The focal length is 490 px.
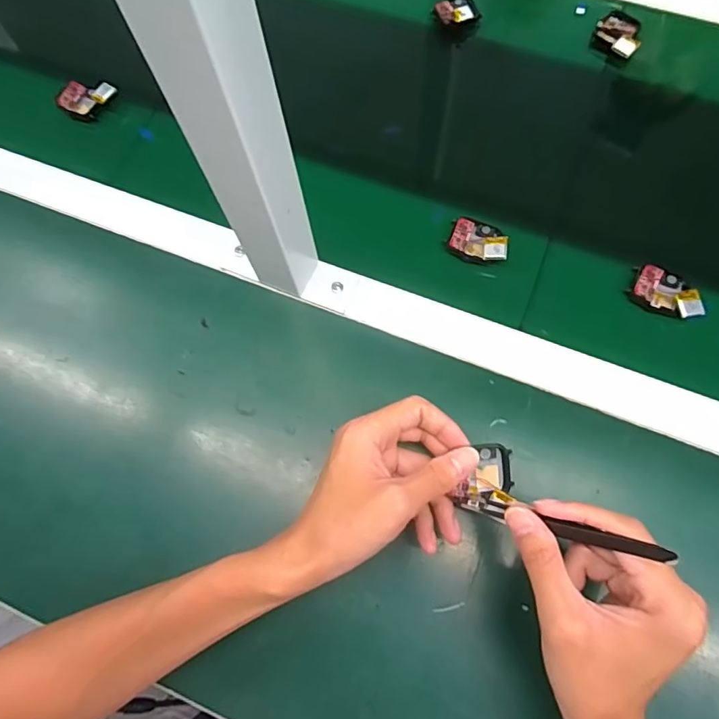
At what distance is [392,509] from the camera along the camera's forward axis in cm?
28.6

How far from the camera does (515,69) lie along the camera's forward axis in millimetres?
1280

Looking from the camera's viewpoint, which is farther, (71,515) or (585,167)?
(585,167)

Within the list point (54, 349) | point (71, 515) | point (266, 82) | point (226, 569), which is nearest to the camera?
point (266, 82)

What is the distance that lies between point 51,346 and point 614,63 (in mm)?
595

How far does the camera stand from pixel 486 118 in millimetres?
1386

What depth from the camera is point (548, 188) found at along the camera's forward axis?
4.724ft

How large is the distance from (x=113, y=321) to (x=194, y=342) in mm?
74

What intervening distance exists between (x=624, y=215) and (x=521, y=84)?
45.2 centimetres

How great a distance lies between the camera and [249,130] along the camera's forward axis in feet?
0.836

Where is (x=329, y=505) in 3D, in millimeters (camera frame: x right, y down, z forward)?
(-18, 88, 297)

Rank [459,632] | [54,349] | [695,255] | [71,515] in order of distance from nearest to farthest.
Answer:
[459,632] → [71,515] → [54,349] → [695,255]

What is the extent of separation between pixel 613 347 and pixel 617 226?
1.164 metres

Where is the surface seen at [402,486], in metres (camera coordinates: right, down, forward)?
(0.026, 0.076, 0.291)

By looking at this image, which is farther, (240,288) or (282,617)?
(240,288)

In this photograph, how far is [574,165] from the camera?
1373 millimetres

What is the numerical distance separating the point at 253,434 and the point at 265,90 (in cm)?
24.1

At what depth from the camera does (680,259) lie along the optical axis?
4.249 feet

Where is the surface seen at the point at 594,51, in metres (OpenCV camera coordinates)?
(0.241, -0.315, 0.501)

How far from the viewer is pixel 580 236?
1463 mm

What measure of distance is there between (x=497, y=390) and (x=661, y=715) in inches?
9.61

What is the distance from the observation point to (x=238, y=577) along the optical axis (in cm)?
29.1

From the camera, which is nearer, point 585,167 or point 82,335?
point 82,335
